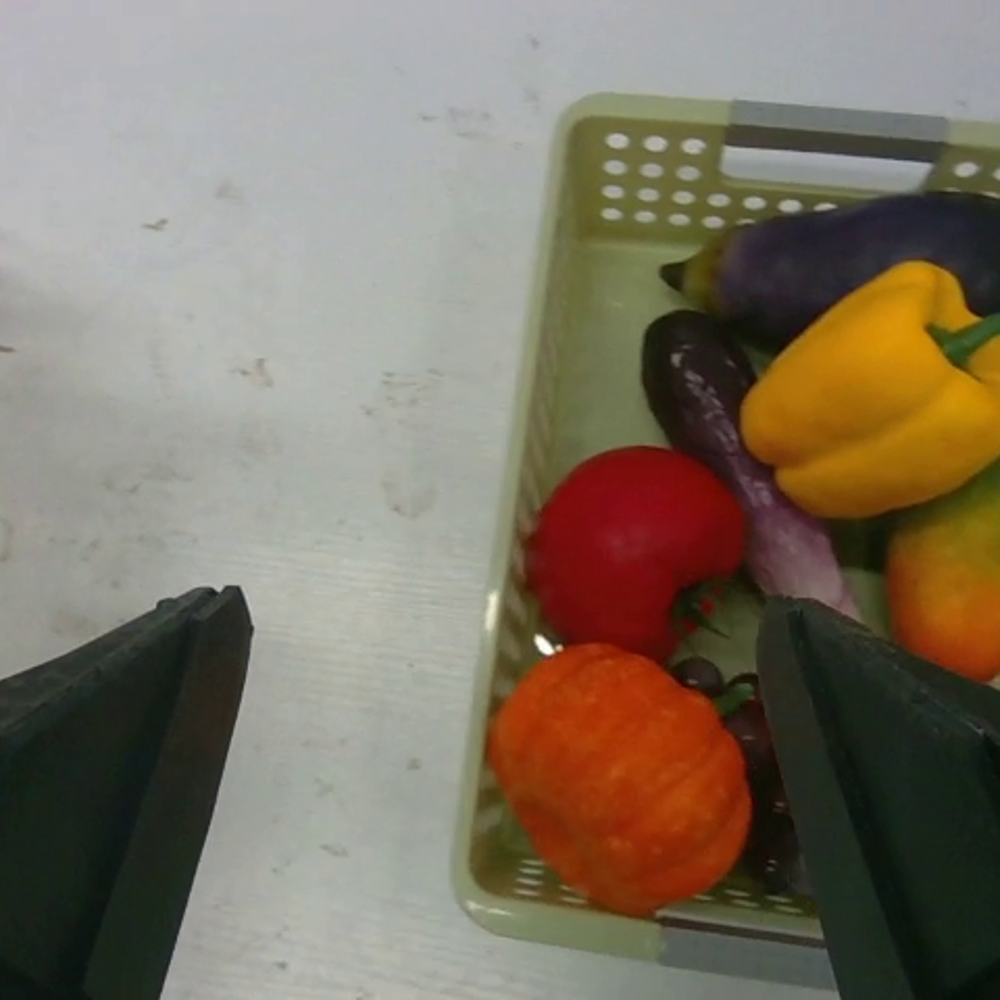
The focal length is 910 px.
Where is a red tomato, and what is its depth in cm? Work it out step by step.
Pixel: (642, 526)
Endpoints: (552, 492), (686, 594)
Apparent size = √((686 − 552)² + (594 − 492)²) = 168 px
Actual size ≈ 5.8 cm
Distance from the camera = focal length × actual size ÷ apparent size = 910 × 5.8 ÷ 168 = 31.4 cm
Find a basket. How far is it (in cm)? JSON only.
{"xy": [642, 192], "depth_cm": 37.8}
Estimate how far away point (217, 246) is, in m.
0.43
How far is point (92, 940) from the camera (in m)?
0.10
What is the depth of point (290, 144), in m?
0.44
